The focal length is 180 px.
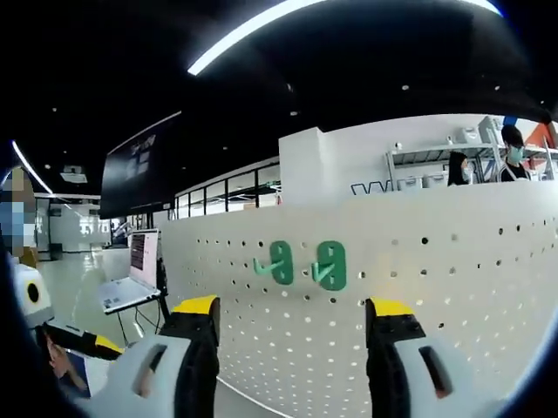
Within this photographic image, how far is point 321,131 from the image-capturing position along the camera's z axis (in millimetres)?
2813

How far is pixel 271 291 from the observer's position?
0.185 m

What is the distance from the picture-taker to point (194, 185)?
15.329 ft

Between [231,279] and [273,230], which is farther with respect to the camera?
[231,279]

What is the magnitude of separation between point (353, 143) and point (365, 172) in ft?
1.664

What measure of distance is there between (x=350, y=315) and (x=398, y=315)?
0.077m

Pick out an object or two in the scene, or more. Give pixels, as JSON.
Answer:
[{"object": "laptop", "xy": [131, 279]}]

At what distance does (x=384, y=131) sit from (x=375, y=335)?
2862mm

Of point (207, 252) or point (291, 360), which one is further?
point (207, 252)

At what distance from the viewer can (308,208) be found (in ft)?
0.535

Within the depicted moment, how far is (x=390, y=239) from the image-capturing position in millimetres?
126

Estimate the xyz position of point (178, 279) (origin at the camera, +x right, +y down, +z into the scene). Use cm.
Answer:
(-22.7, 13.4, 31.0)

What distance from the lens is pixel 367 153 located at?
2.426m

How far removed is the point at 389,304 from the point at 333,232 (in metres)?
0.077

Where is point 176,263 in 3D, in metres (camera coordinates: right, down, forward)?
(-0.226, 0.100, 0.311)

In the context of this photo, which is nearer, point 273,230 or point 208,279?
point 273,230

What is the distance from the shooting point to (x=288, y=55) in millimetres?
1483

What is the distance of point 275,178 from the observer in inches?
146.45
